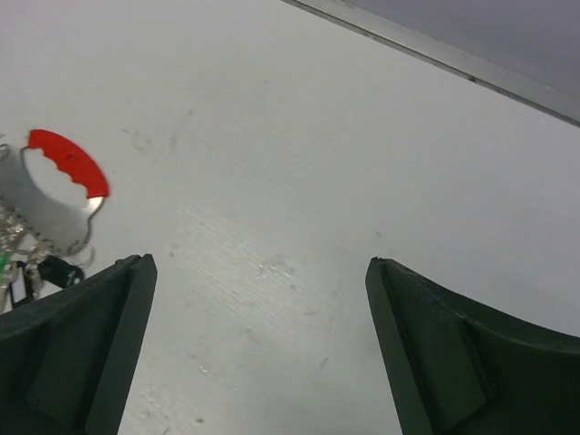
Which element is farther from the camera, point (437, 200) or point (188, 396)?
point (437, 200)

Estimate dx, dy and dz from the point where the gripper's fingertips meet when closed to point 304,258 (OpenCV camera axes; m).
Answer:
(0.023, 0.016, 0.173)

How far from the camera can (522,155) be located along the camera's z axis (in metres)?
0.334

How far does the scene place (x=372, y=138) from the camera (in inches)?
13.80

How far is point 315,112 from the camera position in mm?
364

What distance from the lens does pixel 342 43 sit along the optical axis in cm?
38.6

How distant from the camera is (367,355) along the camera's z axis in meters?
0.295

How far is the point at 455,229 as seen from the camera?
31.9cm

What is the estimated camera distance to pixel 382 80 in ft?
1.209

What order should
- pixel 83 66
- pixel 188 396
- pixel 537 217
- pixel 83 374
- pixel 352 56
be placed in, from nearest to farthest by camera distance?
pixel 83 374 → pixel 188 396 → pixel 537 217 → pixel 352 56 → pixel 83 66

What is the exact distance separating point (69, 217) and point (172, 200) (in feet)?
0.329

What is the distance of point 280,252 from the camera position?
12.80 inches

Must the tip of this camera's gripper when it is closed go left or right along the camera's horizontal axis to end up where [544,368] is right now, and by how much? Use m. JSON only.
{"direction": "right", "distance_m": 0.049}

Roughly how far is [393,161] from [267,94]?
134 millimetres

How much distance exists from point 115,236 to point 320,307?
0.624 ft

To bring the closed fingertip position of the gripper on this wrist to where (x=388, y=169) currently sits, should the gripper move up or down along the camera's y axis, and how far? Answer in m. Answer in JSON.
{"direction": "up", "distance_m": 0.059}

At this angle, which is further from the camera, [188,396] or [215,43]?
[215,43]

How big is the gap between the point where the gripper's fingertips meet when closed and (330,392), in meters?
0.183

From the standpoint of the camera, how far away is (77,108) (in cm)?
39.0

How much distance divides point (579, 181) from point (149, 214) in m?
0.358

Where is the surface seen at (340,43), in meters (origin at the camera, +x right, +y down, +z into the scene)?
(0.049, -0.170, 0.386)

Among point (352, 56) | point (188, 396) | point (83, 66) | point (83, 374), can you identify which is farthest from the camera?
point (83, 66)

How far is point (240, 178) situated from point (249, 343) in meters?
0.141

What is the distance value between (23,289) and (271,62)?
1.025 feet

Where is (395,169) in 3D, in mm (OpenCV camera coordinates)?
(89, -40, 339)

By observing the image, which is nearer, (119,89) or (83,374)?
(83,374)

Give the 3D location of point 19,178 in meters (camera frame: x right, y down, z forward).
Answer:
(-0.267, -0.038, 0.370)
